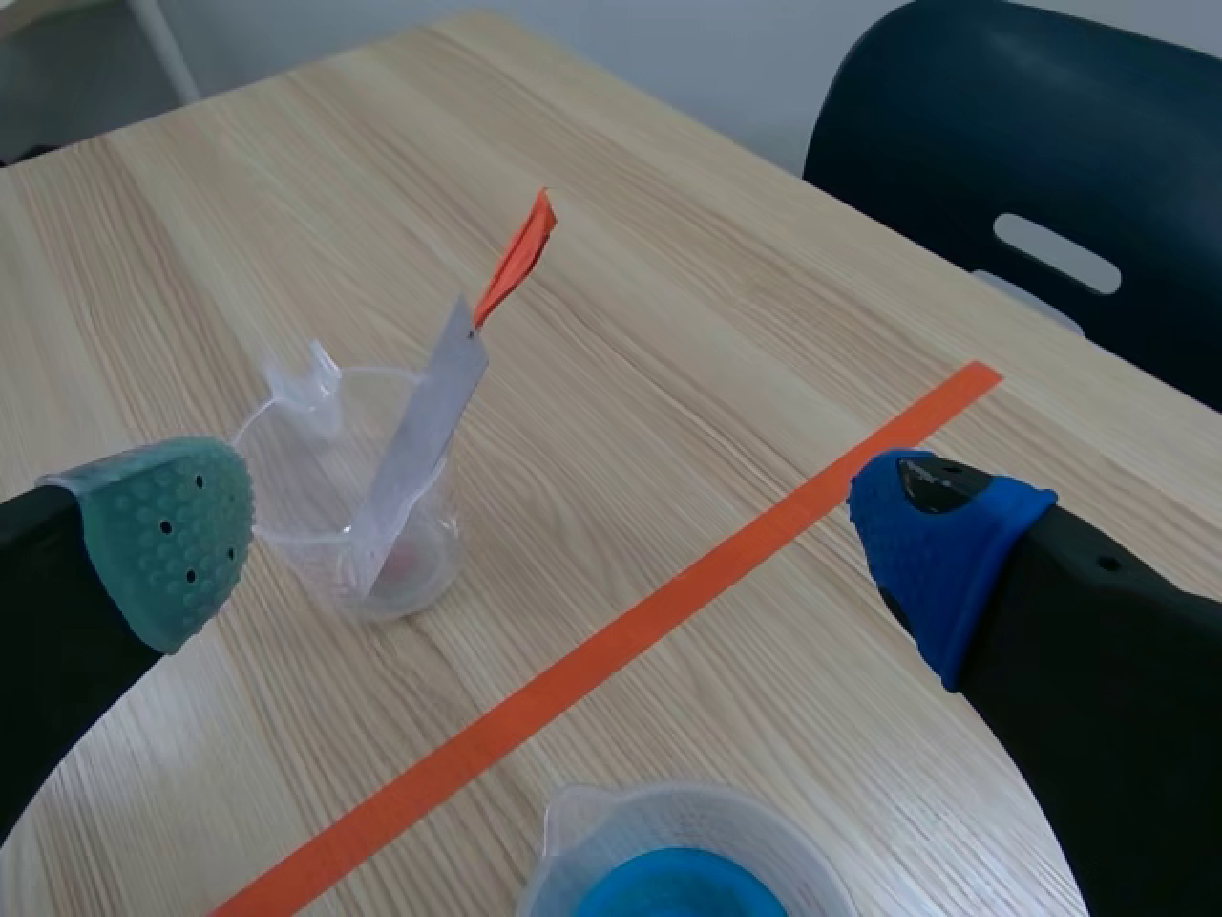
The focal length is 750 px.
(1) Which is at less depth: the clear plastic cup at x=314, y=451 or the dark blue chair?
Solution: the clear plastic cup
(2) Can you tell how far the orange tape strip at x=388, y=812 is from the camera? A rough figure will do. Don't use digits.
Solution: thirty centimetres
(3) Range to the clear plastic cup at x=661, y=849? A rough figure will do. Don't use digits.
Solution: twenty-two centimetres
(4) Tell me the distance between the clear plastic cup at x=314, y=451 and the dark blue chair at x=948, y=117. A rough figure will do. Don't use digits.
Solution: fifty-four centimetres
